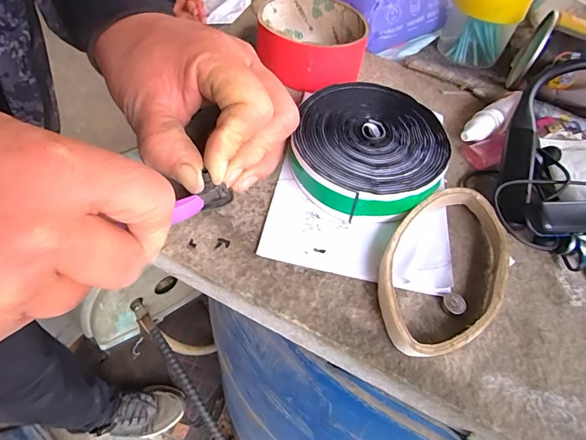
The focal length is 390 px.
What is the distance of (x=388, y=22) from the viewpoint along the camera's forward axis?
13.00 inches

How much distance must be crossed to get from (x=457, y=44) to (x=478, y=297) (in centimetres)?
28.3

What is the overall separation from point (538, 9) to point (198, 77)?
0.360 m

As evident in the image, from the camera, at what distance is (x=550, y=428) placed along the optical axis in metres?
0.170

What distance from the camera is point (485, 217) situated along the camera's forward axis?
226 mm

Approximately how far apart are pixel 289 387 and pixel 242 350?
2.71 inches

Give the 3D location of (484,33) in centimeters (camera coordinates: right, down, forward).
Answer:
(17.8, -17.2, 35.9)

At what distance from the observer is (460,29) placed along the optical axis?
37.3cm

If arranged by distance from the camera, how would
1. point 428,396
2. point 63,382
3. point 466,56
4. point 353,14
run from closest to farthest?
point 428,396, point 353,14, point 466,56, point 63,382

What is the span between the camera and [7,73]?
270mm

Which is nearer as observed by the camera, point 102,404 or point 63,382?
point 63,382

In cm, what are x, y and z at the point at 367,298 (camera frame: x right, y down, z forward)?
(3.9, 4.1, 20.1)

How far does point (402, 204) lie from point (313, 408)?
17.6cm

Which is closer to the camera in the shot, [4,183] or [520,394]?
[4,183]

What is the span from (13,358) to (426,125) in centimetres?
64.4

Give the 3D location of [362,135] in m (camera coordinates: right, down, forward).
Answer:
(0.042, -0.051, 0.236)

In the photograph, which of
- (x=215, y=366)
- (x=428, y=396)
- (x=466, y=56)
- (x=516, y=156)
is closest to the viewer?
(x=428, y=396)

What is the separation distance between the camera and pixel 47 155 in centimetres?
13.6

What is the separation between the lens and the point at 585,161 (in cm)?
24.7

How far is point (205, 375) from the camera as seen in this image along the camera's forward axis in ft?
3.412

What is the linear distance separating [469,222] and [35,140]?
0.734 ft

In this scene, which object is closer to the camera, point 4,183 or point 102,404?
point 4,183

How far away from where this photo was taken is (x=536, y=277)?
0.216 m
